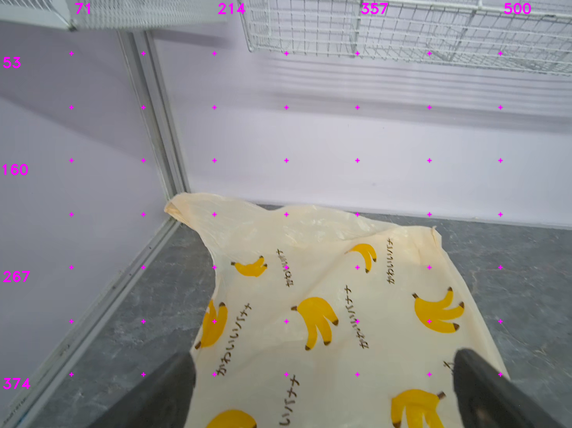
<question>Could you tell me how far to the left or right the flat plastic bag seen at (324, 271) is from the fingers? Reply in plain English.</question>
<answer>Just about 15 mm right.</answer>
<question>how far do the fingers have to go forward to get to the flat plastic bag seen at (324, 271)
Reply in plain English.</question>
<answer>The flat plastic bag seen at (324, 271): 253 mm.</answer>
